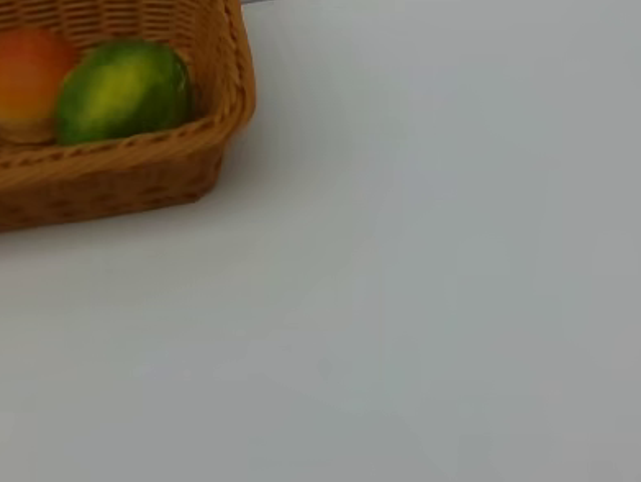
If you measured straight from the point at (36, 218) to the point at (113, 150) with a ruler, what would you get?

Measured in 3D, the distance from the point at (36, 218) to the point at (113, 150) is 0.078m.

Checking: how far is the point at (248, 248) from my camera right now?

Measured from the camera, the point at (248, 248) is 0.514m away.

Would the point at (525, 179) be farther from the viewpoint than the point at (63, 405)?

Yes.

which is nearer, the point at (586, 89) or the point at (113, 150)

Between the point at (586, 89) and the point at (113, 150), the lens is nearest to the point at (113, 150).

